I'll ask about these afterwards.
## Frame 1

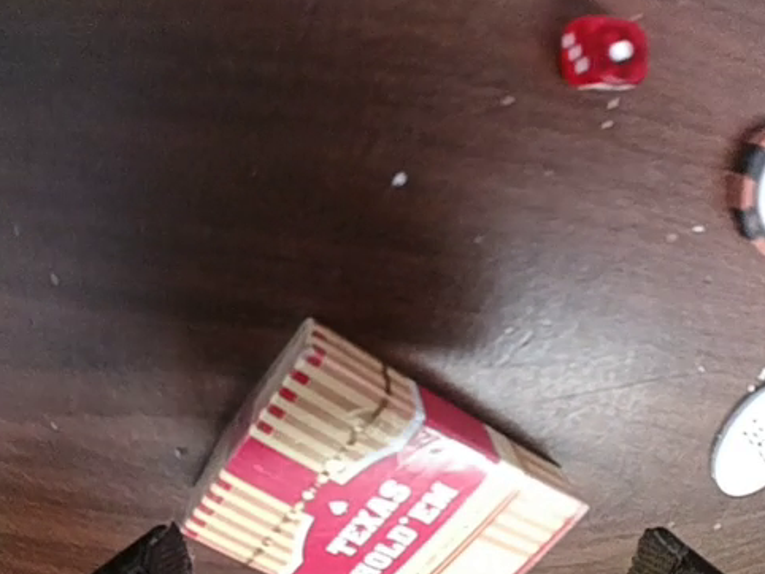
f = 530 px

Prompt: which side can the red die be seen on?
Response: right

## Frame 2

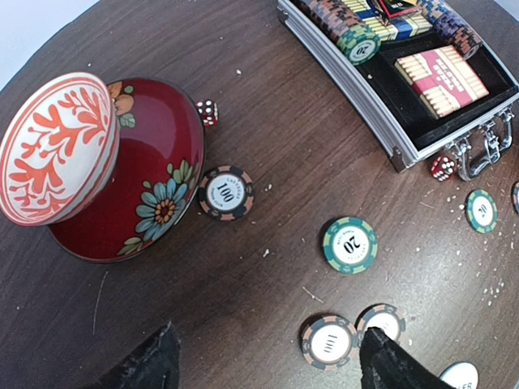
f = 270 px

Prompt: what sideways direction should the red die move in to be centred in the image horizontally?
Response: left

